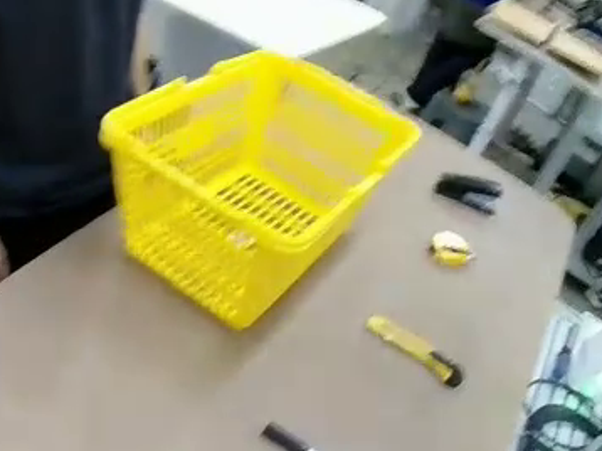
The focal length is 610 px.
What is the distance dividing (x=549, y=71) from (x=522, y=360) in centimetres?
311.9

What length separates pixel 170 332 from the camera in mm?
673

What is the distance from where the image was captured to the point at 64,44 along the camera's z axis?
29.93 inches

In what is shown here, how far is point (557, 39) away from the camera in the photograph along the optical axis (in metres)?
2.332

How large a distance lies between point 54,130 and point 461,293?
64.7 cm

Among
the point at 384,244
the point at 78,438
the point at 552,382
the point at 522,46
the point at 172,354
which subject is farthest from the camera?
the point at 522,46

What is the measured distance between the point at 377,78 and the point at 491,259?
2836mm

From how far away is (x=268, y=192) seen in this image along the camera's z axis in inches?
35.82

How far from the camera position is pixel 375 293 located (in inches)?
32.47

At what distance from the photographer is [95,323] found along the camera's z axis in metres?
0.649

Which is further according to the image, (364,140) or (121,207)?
(364,140)

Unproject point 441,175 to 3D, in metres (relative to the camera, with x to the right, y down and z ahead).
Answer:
(0.250, -0.091, 1.069)

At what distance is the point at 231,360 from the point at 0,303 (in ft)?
0.895

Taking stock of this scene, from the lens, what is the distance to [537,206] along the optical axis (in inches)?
46.06

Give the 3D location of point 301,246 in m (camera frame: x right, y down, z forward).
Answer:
(0.001, 0.019, 0.566)

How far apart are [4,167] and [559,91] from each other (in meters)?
3.423

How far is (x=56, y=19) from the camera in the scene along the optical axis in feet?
2.383

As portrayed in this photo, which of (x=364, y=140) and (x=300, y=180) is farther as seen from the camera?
(x=300, y=180)

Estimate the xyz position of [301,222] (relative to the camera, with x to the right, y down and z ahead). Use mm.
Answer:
(1, -4, 878)

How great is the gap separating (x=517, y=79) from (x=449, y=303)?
178.8cm

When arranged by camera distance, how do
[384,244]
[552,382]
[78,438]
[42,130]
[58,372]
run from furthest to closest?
[552,382] → [384,244] → [42,130] → [58,372] → [78,438]

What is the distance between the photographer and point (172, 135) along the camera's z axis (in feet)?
2.397

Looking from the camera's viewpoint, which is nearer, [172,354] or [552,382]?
[172,354]
